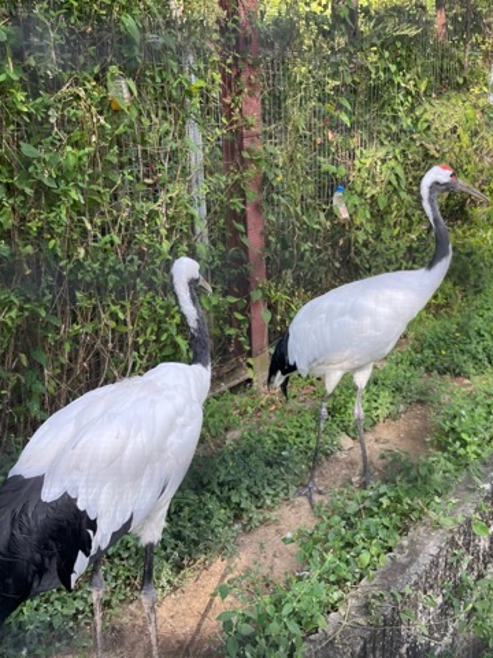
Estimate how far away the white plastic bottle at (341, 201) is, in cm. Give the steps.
Opposite edges: (338, 185), (344, 220)
True span ≈ 26.9 cm
Apparent span = sqrt((344 - 338)^2 + (220 - 185)^2) = 36 px
Focal length ≈ 730 px
Depth = focal length * true span / apparent span = 730 * 26.9 / 36 = 545.5 cm
